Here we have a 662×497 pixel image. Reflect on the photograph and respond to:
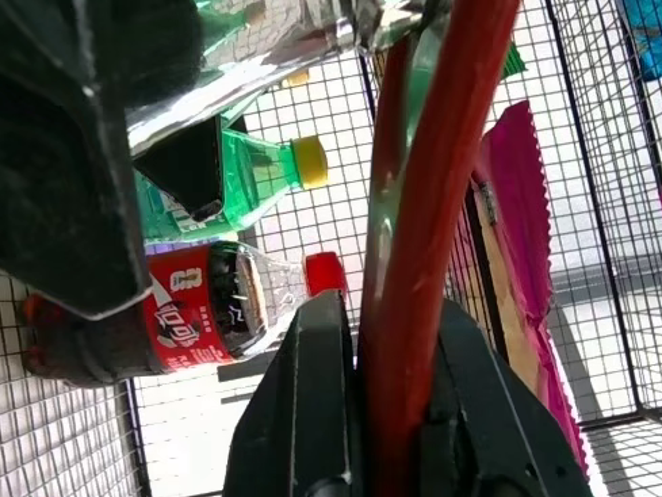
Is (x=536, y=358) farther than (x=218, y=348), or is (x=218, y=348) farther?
(x=218, y=348)

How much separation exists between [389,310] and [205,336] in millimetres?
186

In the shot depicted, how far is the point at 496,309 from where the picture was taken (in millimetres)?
170

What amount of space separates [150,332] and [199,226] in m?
0.070

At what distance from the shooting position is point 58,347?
0.241m

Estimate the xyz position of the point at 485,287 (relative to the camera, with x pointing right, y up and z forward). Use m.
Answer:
(0.050, -0.013, 0.174)

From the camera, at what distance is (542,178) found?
151 millimetres

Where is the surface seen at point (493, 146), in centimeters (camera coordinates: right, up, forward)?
(4.9, 3.1, 16.3)

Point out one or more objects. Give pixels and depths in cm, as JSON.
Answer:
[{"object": "red bottle opener", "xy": [436, 217], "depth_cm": 5.8}]

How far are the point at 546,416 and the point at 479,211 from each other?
0.370 ft

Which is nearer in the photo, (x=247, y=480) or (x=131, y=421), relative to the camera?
(x=247, y=480)

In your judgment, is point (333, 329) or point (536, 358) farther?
point (536, 358)

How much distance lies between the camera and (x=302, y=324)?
0.263 feet

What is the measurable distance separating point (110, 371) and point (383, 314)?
0.725 feet

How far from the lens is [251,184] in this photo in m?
0.288

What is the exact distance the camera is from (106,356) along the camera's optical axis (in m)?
0.241

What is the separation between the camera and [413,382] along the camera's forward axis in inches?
2.52

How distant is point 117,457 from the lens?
0.317 meters
